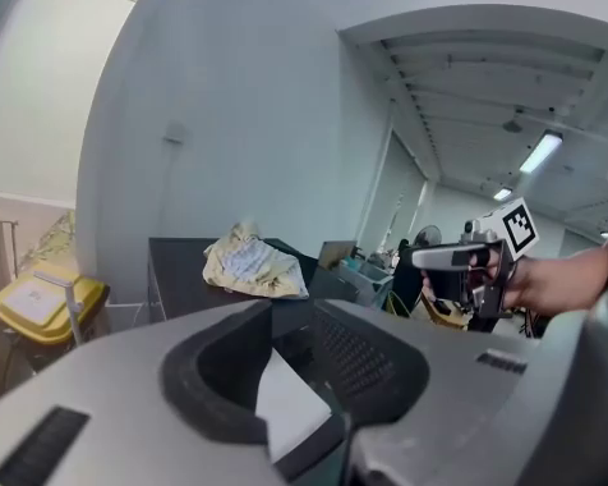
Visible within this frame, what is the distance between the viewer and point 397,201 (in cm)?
360.8

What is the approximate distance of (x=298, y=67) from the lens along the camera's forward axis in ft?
2.833

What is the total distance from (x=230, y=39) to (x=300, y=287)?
1.138m

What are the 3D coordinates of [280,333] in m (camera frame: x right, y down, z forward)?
(-0.048, 0.194, 0.402)

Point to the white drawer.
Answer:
(289, 402)

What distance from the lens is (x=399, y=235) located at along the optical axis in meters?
4.554

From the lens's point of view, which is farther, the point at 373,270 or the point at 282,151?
the point at 373,270

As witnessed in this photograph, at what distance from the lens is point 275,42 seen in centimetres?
69.9

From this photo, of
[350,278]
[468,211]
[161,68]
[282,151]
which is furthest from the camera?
[468,211]

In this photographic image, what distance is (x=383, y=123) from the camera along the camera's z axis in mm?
1863

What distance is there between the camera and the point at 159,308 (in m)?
0.370

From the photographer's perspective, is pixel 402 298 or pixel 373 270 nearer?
pixel 373 270

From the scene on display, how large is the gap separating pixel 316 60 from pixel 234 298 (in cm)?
143.1

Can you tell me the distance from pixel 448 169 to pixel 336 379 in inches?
227.47

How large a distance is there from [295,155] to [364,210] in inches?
50.72

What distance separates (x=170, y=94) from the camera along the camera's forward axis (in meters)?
0.538

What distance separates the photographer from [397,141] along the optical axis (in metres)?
2.666

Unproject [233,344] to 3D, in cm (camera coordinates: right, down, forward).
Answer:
(-3.2, 4.8, 8.3)
